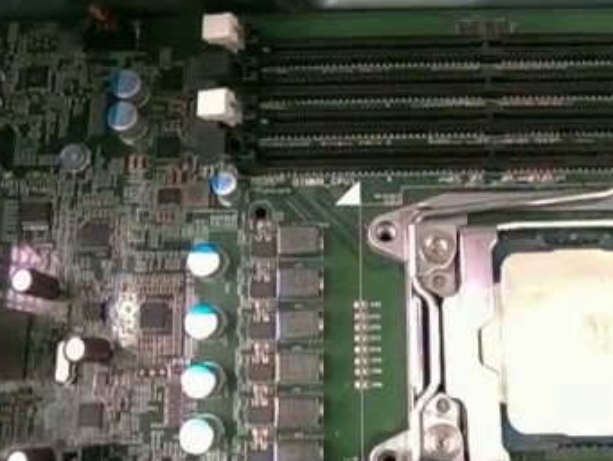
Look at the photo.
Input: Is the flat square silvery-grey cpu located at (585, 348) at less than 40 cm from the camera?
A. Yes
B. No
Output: A
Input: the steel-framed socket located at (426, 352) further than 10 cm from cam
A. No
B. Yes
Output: B
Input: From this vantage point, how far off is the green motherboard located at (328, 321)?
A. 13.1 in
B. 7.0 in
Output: B
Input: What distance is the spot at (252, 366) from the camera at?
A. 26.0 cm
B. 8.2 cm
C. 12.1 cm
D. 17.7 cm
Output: D
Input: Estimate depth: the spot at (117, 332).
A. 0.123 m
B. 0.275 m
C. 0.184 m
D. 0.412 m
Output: C
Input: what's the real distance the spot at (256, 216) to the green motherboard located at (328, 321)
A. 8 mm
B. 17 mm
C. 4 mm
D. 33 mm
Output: D
